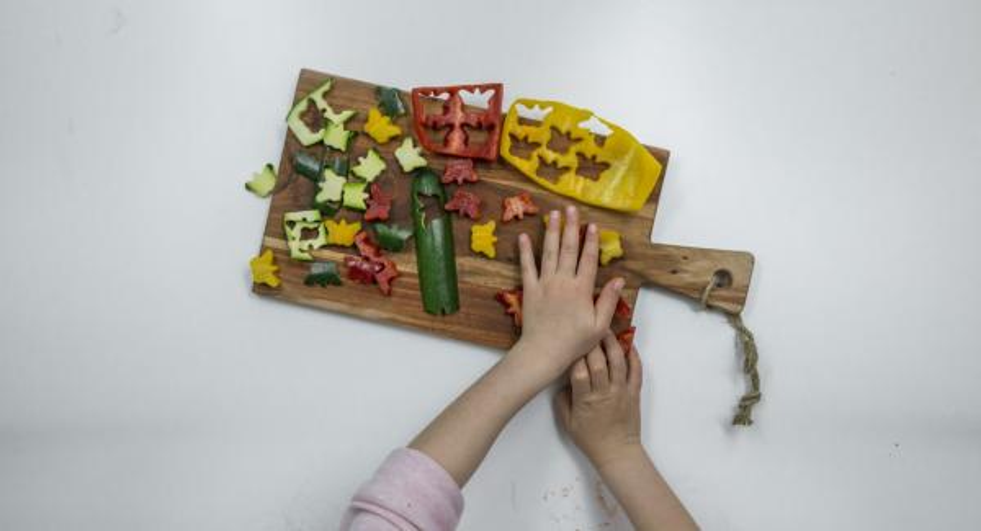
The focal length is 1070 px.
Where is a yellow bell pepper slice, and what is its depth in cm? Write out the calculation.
Position in the image: (582, 147)
Opposite edges: (504, 121), (653, 188)
Size in pixels = √((653 − 504)² + (188 − 121)²) = 163 px
True size ≈ 12.2 cm
Distance = focal length × true size / size in pixels = 1070 × 12.2 / 163 = 80.1 cm
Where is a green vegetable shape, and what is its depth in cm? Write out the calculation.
Position in the image: (434, 245)
Opposite edges: (425, 169), (442, 312)
Size in pixels = √((442 − 425)² + (312 − 169)²) = 144 px
True size ≈ 10.8 cm
Distance = focal length × true size / size in pixels = 1070 × 10.8 / 144 = 80.2 cm
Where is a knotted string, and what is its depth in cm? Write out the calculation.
Position in the image: (746, 361)
Opposite edges: (713, 276), (751, 423)
Size in pixels = √((751 − 713)² + (423 − 276)²) = 152 px
True size ≈ 11.4 cm
Distance = focal length × true size / size in pixels = 1070 × 11.4 / 152 = 80.2 cm
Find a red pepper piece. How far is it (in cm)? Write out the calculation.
Position in the image: (458, 121)
Opposite edges: (412, 113), (499, 128)
Size in pixels = √((499 − 412)² + (128 − 113)²) = 88 px
True size ≈ 6.6 cm
Distance = focal length × true size / size in pixels = 1070 × 6.6 / 88 = 80.2 cm
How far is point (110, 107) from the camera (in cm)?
83.9
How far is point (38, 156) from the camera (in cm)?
84.0
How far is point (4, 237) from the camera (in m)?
0.836
